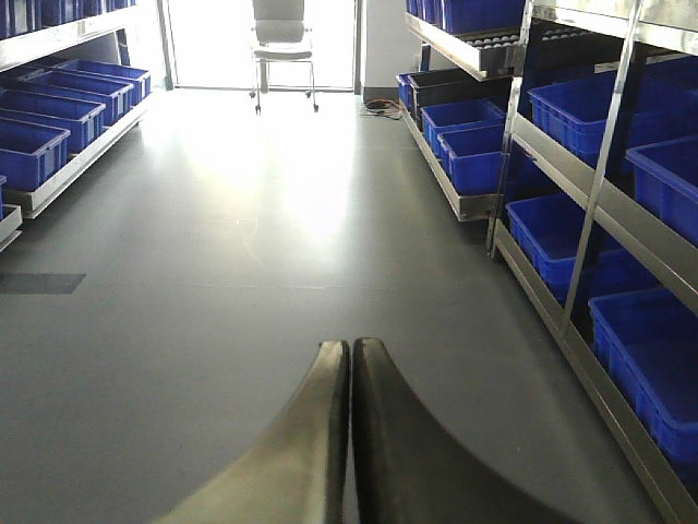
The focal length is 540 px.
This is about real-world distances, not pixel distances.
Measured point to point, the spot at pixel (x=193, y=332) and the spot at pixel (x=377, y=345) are 1.75 m apart.
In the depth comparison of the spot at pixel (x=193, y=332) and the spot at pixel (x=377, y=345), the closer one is the spot at pixel (x=377, y=345).
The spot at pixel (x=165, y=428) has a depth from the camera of 1.39 m.
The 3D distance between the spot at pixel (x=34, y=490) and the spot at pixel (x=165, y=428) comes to 0.30 m.
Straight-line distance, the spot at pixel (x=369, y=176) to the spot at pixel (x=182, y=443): 1.93 m.
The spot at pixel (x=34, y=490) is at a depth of 1.22 m.
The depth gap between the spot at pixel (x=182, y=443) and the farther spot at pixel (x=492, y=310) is 0.46 m.
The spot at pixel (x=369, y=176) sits 2.99 m from the camera.
